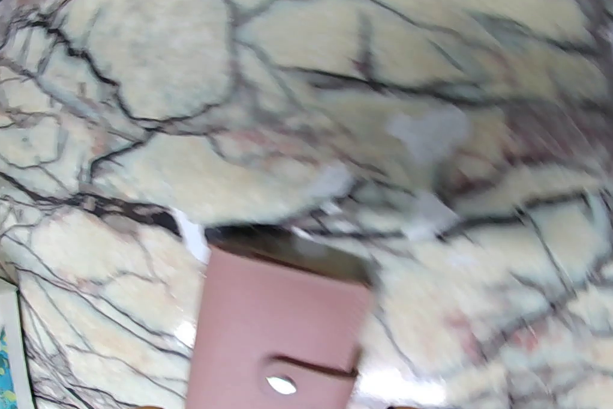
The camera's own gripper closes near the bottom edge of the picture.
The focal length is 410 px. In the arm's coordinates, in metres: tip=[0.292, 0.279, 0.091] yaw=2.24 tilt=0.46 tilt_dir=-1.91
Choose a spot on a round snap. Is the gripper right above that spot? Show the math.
Round snap: at (280, 384)
Spot straight below the gripper: (335, 294)
Gap right in the image: about -0.022 m
Gap up in the image: about -0.044 m
Image right, in the arm's axes = (cos(yaw), sin(yaw)) = (cos(2.24), sin(2.24)) = (-0.620, 0.784)
Image up, in the arm's axes = (-sin(yaw), cos(yaw)) = (-0.784, -0.620)
Move = gap right * image right + gap up * image up = -0.022 * (-0.620, 0.784) + (-0.044) * (-0.784, -0.620) = (0.048, 0.010) m
Target = tip + move = (0.292, 0.279) + (0.048, 0.010) = (0.340, 0.289) m
Length of the move = sqrt(0.048^2 + 0.010^2) = 0.049 m
Lined up (within 0.02 m)? 0.049 >= 0.02, so no
